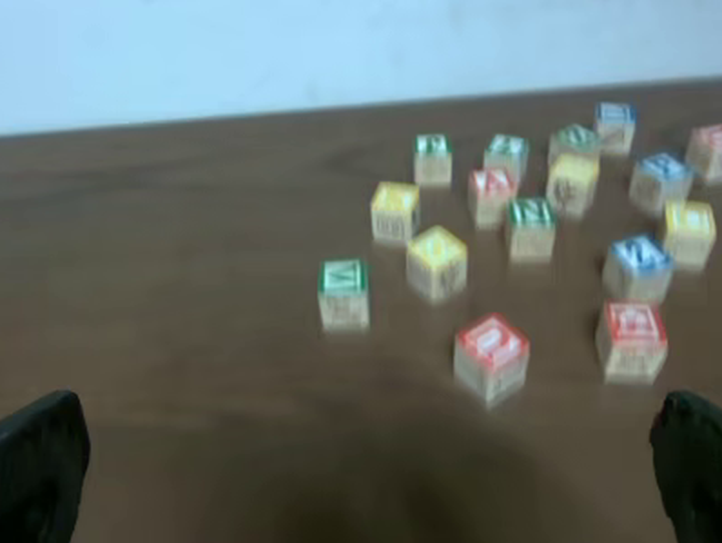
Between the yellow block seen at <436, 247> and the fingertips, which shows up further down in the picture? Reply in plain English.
The fingertips are further down in the picture.
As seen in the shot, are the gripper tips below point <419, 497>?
Nope.
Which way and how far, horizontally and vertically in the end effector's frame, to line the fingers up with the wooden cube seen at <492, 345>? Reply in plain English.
The sideways and vertical offset from the gripper's axis to the wooden cube seen at <492, 345> is 0.07 m right and 0.13 m down.
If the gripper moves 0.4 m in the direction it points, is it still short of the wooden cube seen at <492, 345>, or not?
Nope
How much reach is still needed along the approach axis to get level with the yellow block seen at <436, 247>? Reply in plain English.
Counting only the direction the gripper points, the yellow block seen at <436, 247> is ahead of the jaw tips by 0.27 m.
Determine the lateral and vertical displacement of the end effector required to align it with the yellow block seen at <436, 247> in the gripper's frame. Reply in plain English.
To line the gripper up with the yellow block seen at <436, 247> in its own frame, it should move 0.05 m right and 0.11 m down.
